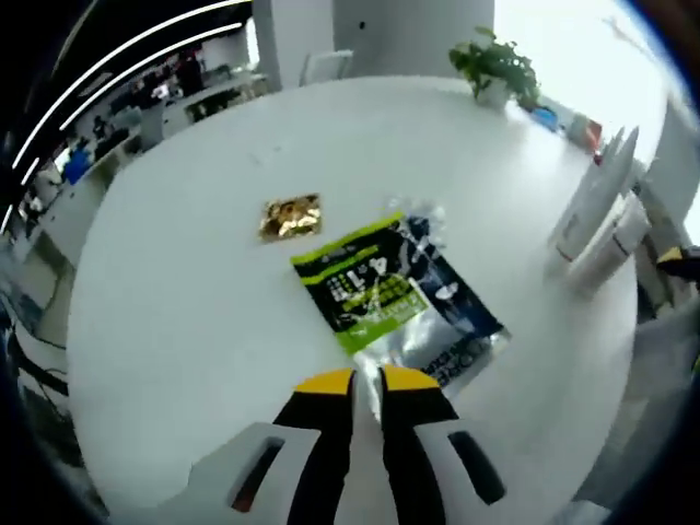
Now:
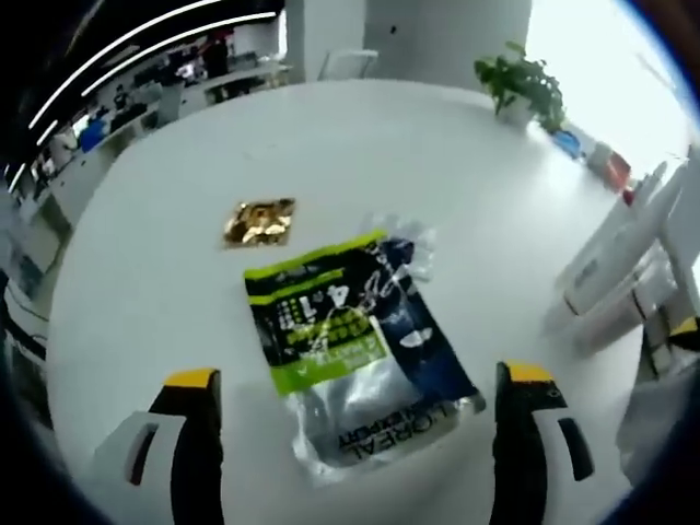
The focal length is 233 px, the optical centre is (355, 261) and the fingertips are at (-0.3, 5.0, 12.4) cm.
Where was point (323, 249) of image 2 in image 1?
[356, 232]
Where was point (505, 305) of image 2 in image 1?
[510, 260]
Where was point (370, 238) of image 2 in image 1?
[393, 219]
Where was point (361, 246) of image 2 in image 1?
[388, 226]
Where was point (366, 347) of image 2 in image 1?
[411, 303]
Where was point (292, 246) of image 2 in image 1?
[327, 233]
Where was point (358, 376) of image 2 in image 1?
[409, 327]
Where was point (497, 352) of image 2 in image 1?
[511, 299]
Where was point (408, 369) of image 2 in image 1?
[446, 315]
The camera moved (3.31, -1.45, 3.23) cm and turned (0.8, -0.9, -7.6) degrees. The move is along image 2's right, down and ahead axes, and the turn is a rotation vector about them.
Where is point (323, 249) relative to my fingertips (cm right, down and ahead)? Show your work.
Same point in image 1: (356, 232)
Lens distortion: small
Corrected for the turn = (356, 232) rotated by (-0.8, 0.9, 7.6) degrees = (363, 236)
Disparity in x = 363 - 323 = 40 px
Pixels from centre = 363 - 355 = 8 px
Depth = (focal length * move right - pixels from centre * move ahead) / disparity = (233 * 3.31 - 8 * 3.23) / 40 = (771.23 - 25.84) / 40 = 745.39 / 40 = 18.6 cm
Right of the camera = (x - centre x) * depth / focal length = (323 - 355) * 18.6 / 233 = -2.6 cm
Down from the camera = (y - centre y) * depth / focal length = (249 - 261) * 18.6 / 233 = -1.0 cm
Offset = (right, down, depth) - fingertips = (-2.6, -1.0, 18.6) - (-0.3, 5.0, 12.4) = (-2.3, -6.0, 6.2) cm
Is that point where the fingertips would close? no
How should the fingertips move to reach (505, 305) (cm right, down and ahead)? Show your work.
Same point in image 1: (510, 260)
Lens distortion: too large to triangulate
Depth by eye ~ 16.3 cm
Right of the camera ~ 12.6 cm
Down from the camera ~ 3.7 cm
Offset = (right, down, depth) - fingertips = (12.6, 3.7, 16.3) - (-0.3, 5.0, 12.4) = (12.9, -1.3, 3.9) cm
Is that point where the fingertips would close? no
